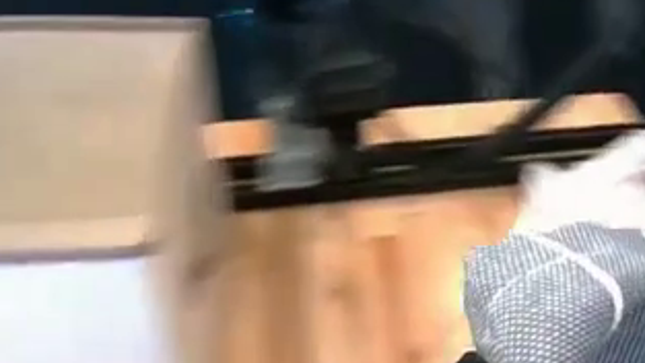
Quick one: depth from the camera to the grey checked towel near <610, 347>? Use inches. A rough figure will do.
Somewhere near 3 inches.
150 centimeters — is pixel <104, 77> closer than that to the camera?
Yes
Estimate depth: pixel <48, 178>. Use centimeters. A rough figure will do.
Close to 67 centimeters.
